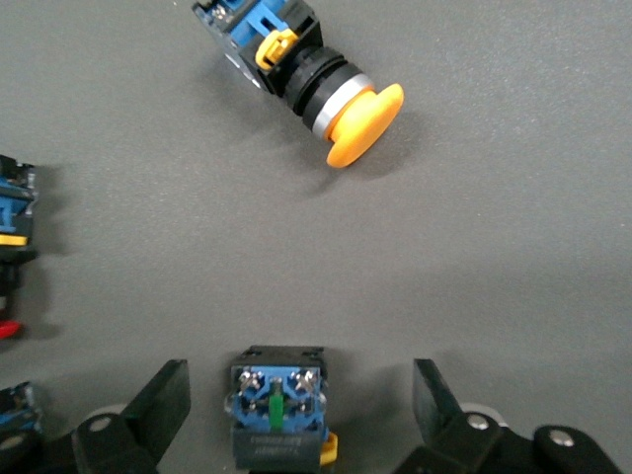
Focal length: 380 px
<question>Work out how far the spot at pixel (x=601, y=40) is from the camera's viewpoint. Answer in a sentence.</question>
<answer>The estimated depth of the spot at pixel (x=601, y=40) from the camera is 158 mm.</answer>
<question>Work out how far the spot at pixel (x=186, y=147) is from the camera's viewpoint. Answer in a sentence.</question>
<answer>The estimated depth of the spot at pixel (x=186, y=147) from the camera is 168 mm.</answer>
<question>Work out how far the spot at pixel (x=598, y=164) is from the camera's viewpoint. Answer in a sentence.</question>
<answer>The estimated depth of the spot at pixel (x=598, y=164) from the camera is 158 mm.</answer>
